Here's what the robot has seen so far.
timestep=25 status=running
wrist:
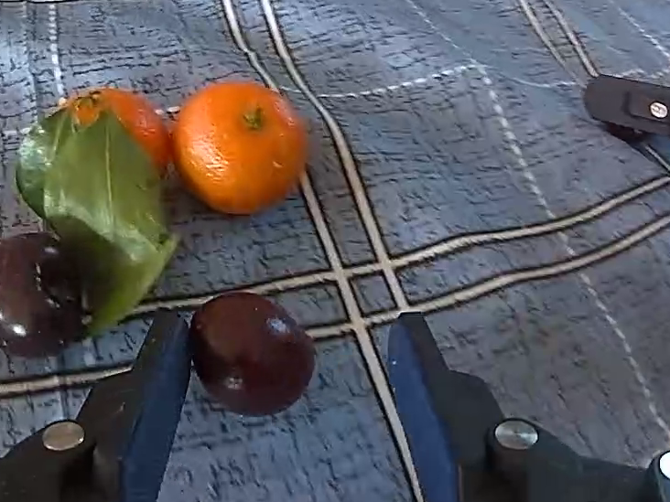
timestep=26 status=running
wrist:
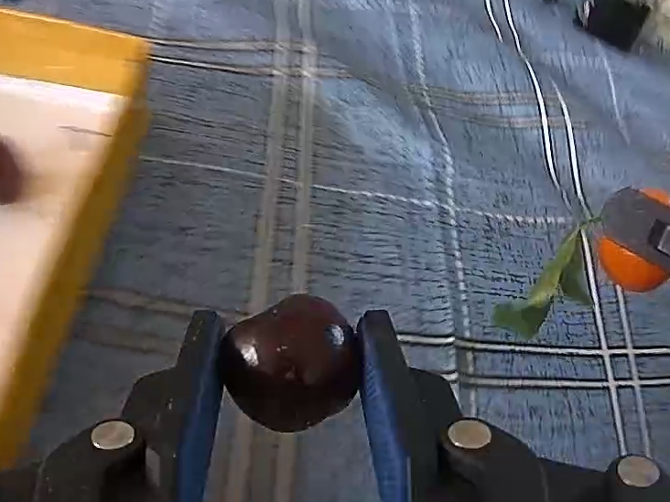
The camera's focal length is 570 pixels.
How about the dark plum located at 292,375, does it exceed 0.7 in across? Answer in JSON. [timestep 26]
{"result": true}
